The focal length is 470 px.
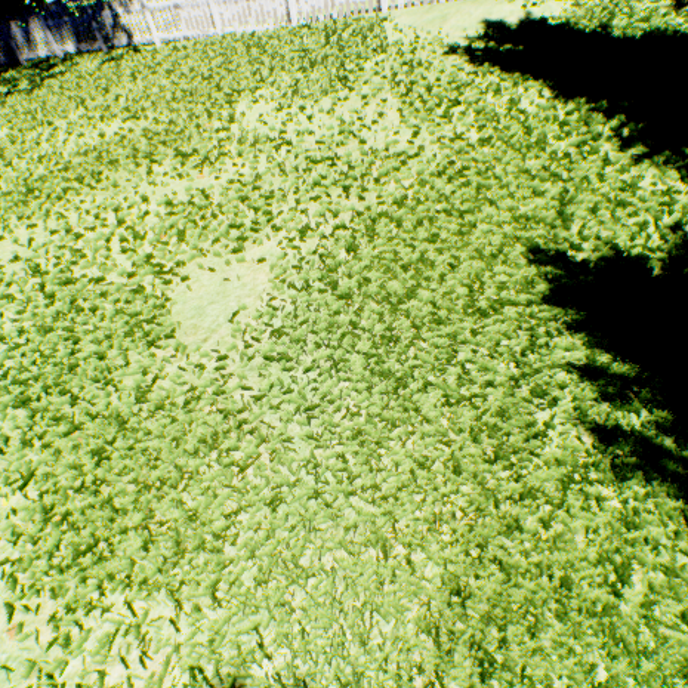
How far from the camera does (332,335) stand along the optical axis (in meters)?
4.12

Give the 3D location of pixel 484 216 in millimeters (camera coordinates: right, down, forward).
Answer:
(1491, -1350, 5263)

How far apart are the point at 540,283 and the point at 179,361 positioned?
3338 mm

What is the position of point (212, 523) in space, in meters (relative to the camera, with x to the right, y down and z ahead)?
(-0.87, 1.19, 3.03)

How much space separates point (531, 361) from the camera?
12.6 ft

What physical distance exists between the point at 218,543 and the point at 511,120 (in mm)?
6650

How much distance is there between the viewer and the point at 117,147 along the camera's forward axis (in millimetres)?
8051

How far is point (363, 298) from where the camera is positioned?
4.50 meters

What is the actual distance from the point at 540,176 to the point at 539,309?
7.69 ft

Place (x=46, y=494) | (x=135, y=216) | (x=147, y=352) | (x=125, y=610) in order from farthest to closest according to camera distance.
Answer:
1. (x=135, y=216)
2. (x=147, y=352)
3. (x=46, y=494)
4. (x=125, y=610)

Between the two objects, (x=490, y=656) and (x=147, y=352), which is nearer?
(x=490, y=656)

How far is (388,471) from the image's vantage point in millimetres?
3252

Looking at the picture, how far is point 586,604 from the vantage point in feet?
8.60

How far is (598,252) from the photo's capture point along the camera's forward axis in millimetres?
4747

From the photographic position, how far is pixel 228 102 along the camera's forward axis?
886 centimetres

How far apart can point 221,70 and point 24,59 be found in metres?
15.8

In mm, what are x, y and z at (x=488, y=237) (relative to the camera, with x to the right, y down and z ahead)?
(1468, -1076, 5013)

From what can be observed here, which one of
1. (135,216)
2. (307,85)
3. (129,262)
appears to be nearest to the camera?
(129,262)

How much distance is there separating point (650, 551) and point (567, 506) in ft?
1.56

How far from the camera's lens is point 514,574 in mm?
2727

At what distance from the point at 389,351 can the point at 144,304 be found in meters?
2.56

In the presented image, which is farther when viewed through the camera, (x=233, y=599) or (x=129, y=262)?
(x=129, y=262)

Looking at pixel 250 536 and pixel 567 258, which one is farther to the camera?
pixel 567 258
